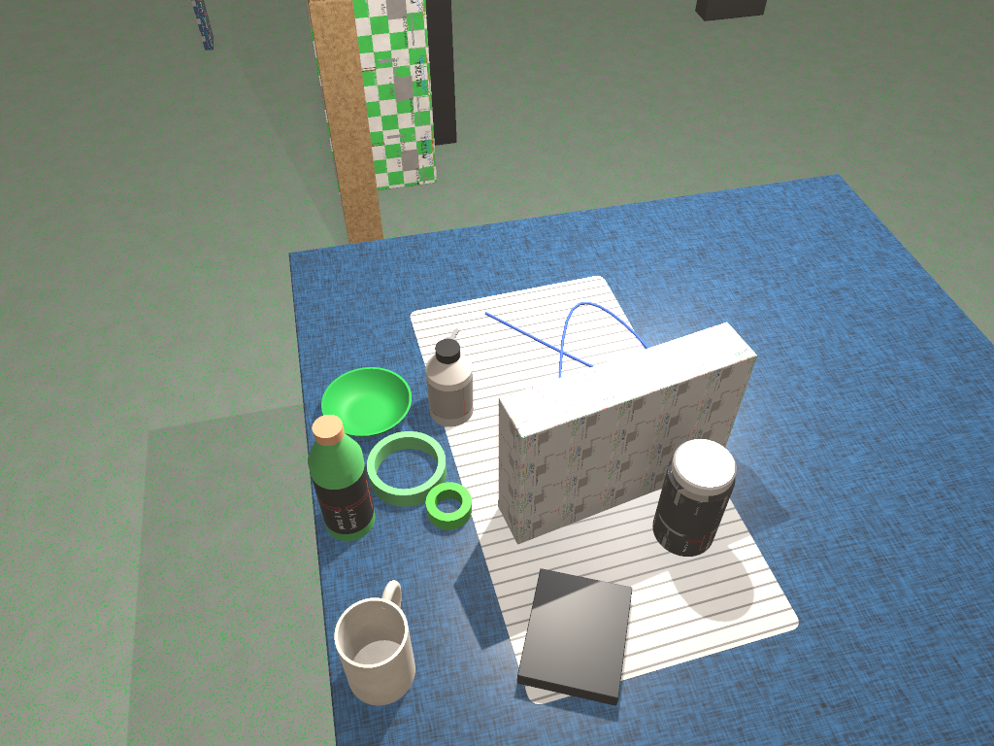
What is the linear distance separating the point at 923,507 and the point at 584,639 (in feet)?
1.467

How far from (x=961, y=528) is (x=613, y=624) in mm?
434

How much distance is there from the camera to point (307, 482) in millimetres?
2020

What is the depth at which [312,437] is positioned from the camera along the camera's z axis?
101.4 cm

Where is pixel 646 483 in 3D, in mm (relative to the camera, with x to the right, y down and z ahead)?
(173, 128, 935)

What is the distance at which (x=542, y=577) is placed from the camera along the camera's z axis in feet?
2.825

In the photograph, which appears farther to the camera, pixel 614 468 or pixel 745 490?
pixel 745 490

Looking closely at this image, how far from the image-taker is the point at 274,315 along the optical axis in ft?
7.961

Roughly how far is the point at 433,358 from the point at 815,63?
319.8 cm

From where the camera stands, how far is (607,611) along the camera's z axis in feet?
2.740

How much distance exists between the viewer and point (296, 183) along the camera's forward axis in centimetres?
288.7

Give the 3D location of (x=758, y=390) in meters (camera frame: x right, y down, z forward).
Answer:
(0.347, 0.024, 1.067)

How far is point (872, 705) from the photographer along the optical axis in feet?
2.598

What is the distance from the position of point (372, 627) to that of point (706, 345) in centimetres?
44.8

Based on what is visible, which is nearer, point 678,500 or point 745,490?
point 678,500

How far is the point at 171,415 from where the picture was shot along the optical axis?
2.165 meters

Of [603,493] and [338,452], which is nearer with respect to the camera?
[338,452]

